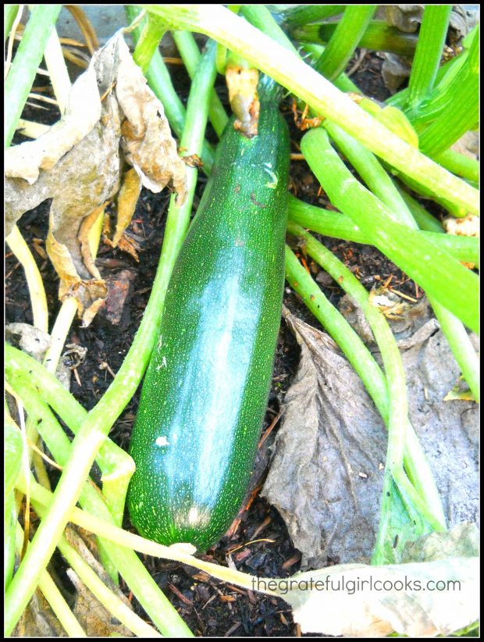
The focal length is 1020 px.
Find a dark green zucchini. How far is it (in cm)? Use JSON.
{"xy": [215, 347], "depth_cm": 70.7}
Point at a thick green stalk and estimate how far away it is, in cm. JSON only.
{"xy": [122, 378], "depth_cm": 71.5}
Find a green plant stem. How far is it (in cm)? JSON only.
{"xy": [368, 378], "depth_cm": 75.7}
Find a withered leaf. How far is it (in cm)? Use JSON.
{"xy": [92, 163], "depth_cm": 70.5}
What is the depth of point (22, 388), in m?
0.701
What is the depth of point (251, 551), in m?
0.735
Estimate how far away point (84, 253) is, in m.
0.782
